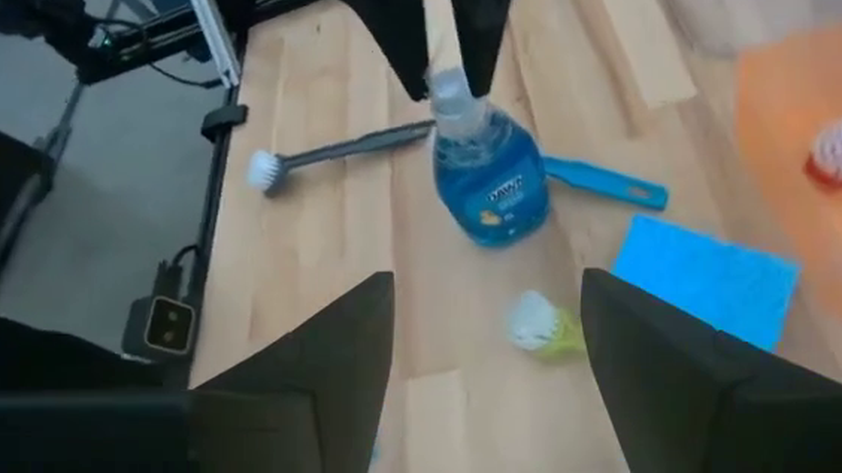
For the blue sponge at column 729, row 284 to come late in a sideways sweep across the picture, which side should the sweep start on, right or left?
left

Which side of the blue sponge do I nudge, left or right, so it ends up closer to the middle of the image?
right

